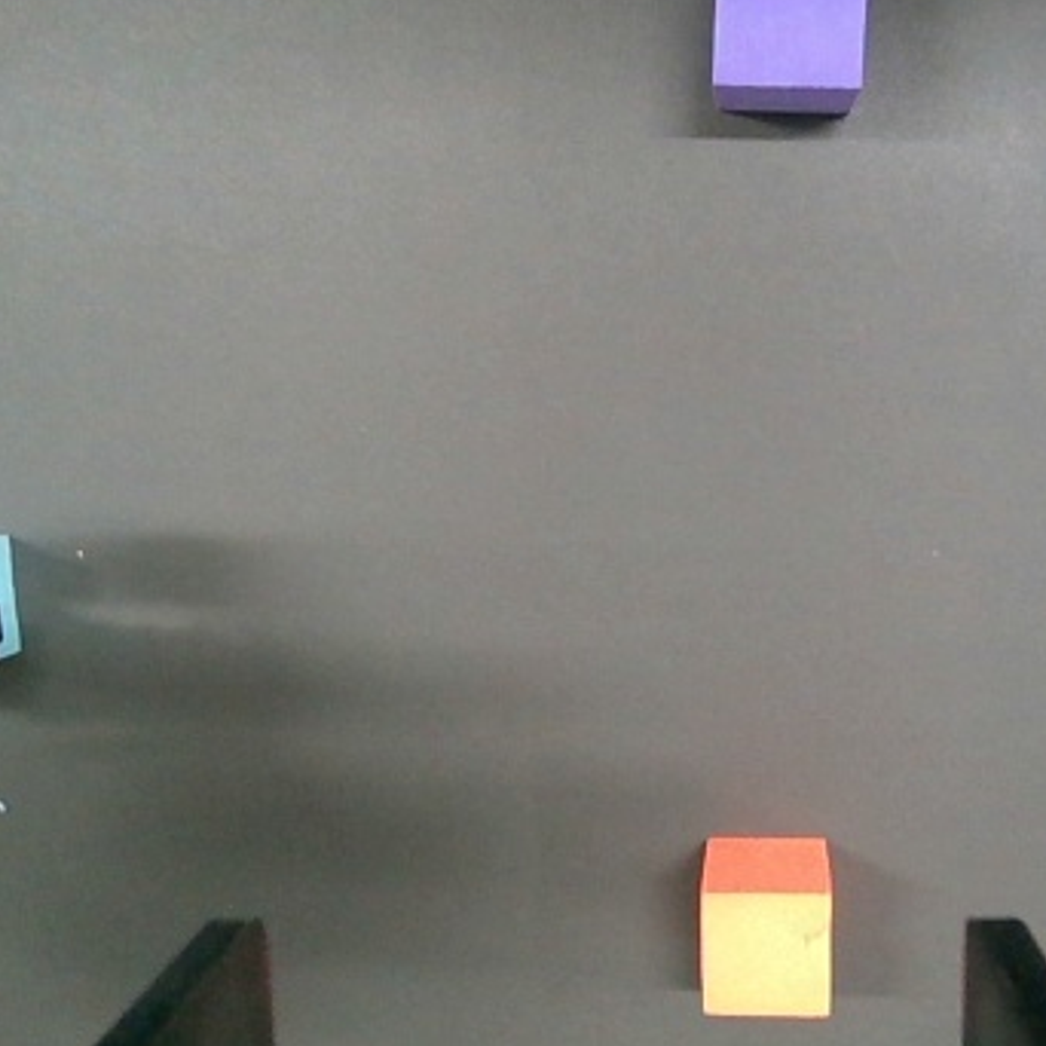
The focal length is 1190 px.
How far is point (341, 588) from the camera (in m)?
0.594
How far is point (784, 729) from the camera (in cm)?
58.9
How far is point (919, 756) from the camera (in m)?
0.586
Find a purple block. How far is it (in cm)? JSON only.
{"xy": [790, 25], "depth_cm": 47.7}
